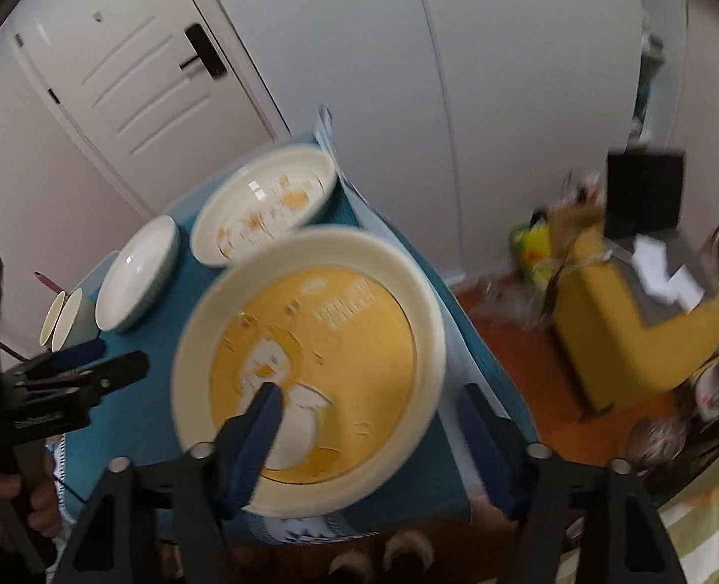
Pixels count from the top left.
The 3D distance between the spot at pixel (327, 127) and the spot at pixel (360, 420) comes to 282 mm.
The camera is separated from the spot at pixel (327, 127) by 293 mm.
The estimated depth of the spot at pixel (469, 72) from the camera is 430 mm.
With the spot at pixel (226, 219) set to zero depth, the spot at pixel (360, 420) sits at -178 mm.
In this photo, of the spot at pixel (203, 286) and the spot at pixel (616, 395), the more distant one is the spot at pixel (616, 395).
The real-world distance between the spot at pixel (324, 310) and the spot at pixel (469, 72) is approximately 518 mm.
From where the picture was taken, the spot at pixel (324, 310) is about 220 mm away.
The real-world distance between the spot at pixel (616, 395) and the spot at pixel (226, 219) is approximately 778 mm.
